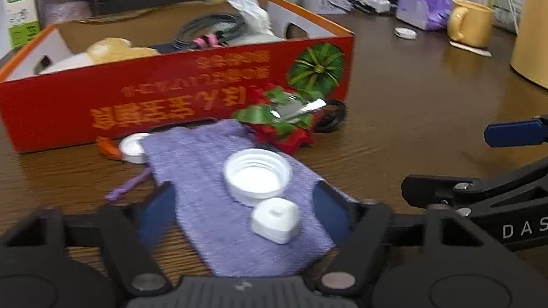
true distance the white screw cap @ [257, 176] to the pouch @ [229, 207] ... 26 millimeters
width across the small white cap @ [275, 219] ... 28 millimeters
the small white cap @ [275, 219] → the box @ [168, 99] length ... 136 millimeters
